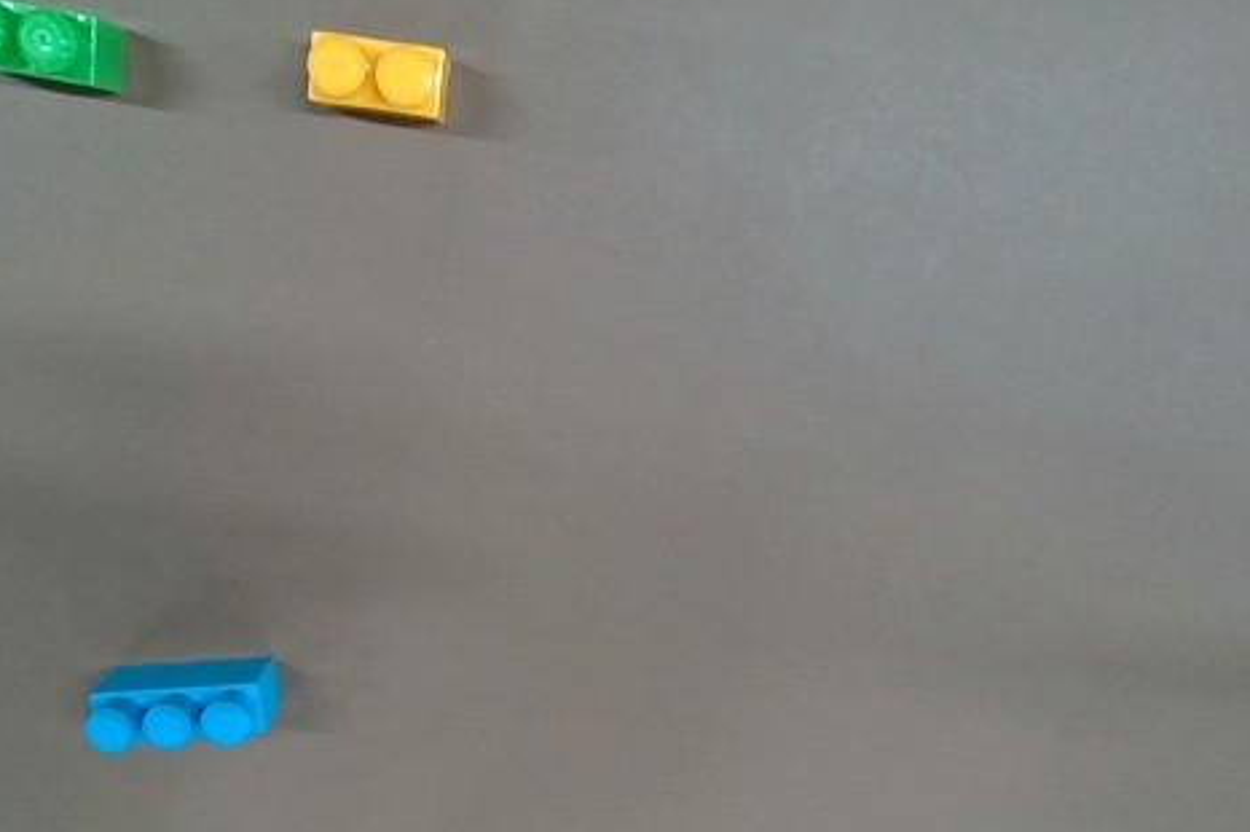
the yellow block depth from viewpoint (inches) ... 19.0
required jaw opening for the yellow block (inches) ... 1.3
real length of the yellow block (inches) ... 2.6
